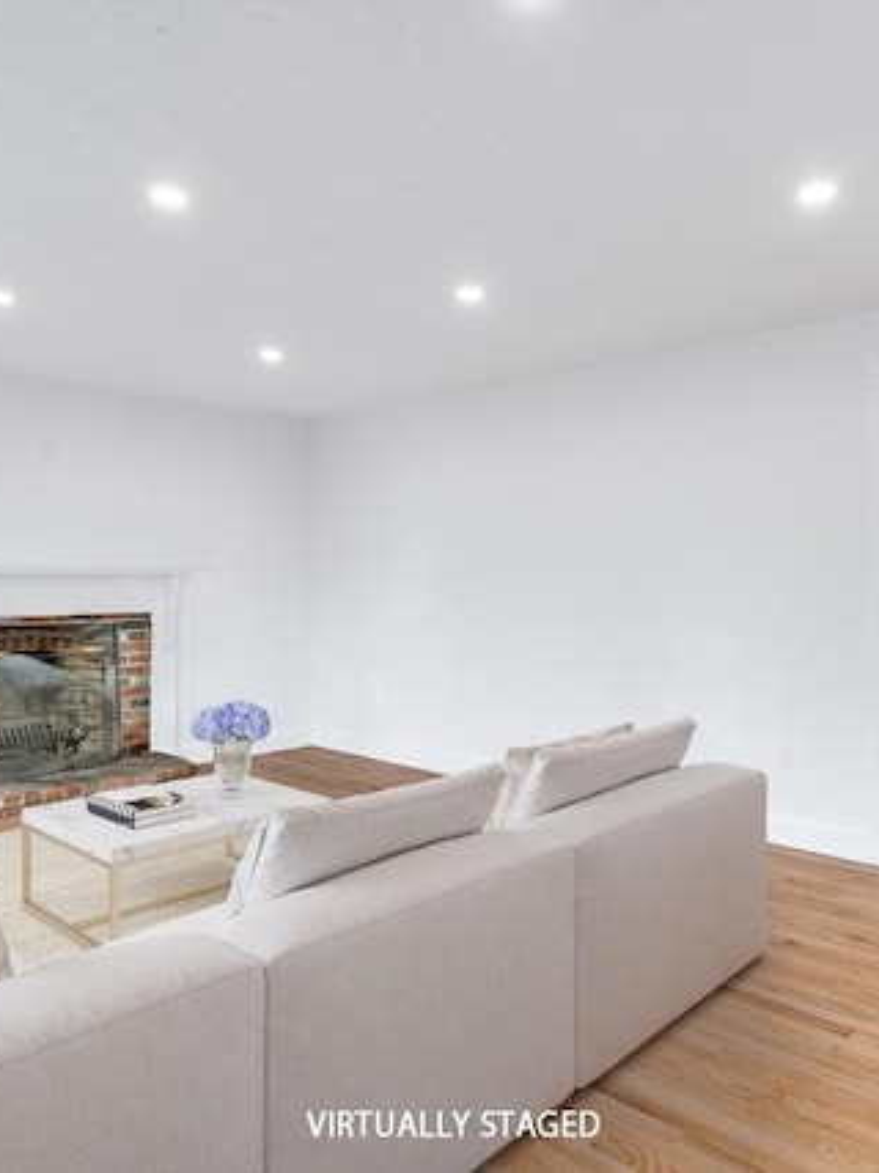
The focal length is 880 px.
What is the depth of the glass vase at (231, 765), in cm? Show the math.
Edges: (234, 739), (227, 798)
Actual size ≈ 24.5 cm
Apparent size = sqrt((234 - 227)^2 + (798 - 739)^2) = 59 px
Depth = focal length * actual size / apparent size = 880 * 24.5 / 59 = 365.4 cm
